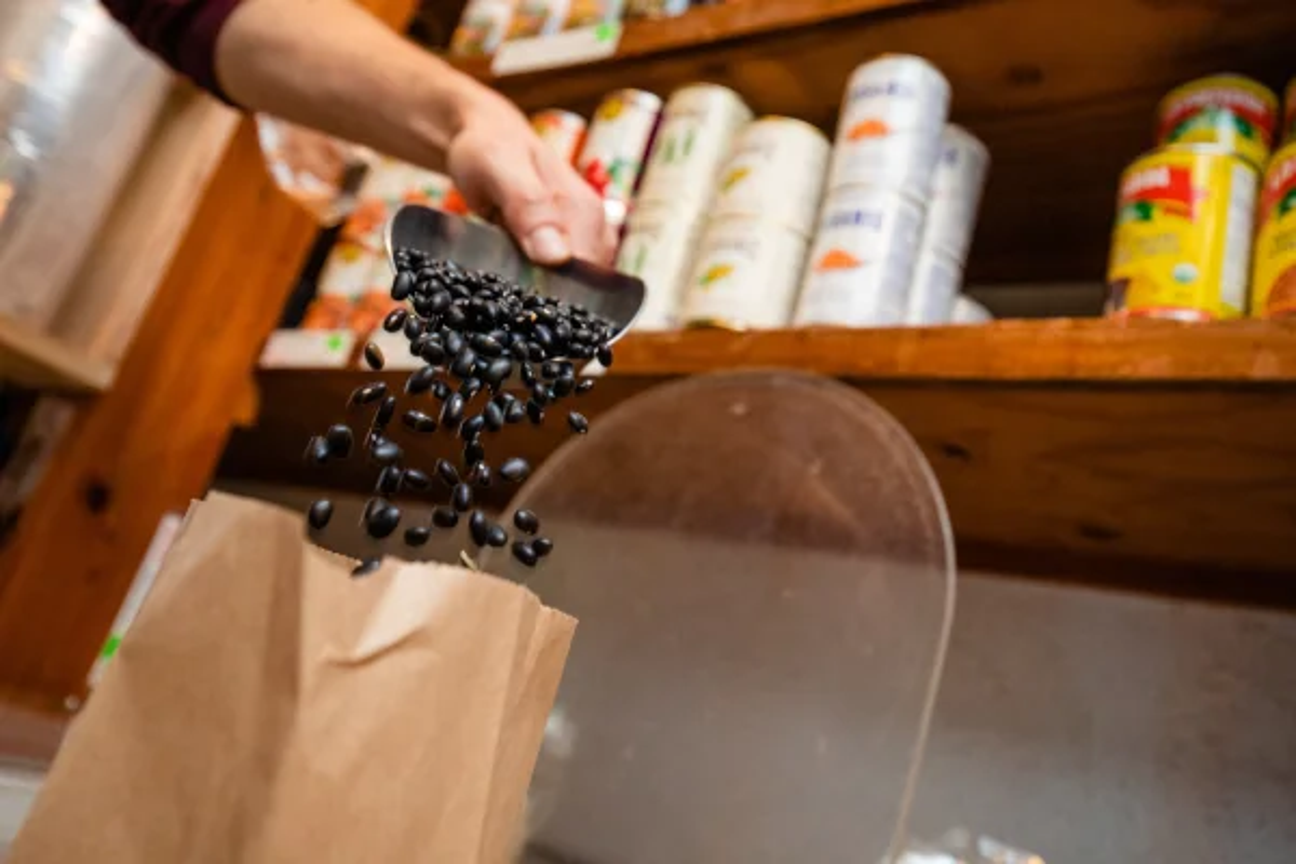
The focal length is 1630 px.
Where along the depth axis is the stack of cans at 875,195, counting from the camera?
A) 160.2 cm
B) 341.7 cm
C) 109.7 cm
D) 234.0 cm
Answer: C
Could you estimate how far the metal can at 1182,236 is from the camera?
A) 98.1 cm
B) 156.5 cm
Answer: A
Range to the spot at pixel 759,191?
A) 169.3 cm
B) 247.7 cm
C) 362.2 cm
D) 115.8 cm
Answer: D
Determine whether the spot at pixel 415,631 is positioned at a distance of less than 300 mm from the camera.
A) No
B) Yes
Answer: A
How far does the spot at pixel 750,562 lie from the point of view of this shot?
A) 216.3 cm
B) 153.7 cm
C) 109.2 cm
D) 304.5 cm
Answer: C
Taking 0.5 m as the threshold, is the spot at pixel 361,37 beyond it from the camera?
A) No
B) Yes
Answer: B
